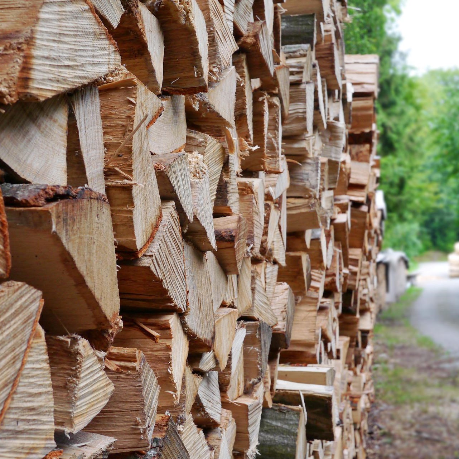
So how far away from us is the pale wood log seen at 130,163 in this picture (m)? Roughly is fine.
Approx. 0.91 metres
